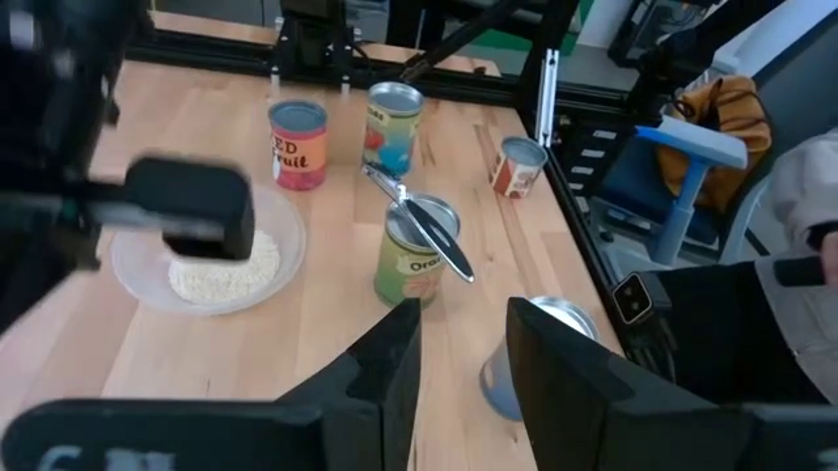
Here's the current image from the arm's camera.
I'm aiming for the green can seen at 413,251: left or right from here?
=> left
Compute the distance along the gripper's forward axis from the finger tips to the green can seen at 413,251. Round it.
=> 0.24m
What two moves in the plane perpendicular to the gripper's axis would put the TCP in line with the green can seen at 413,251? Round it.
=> 0.02m left, 0.08m down
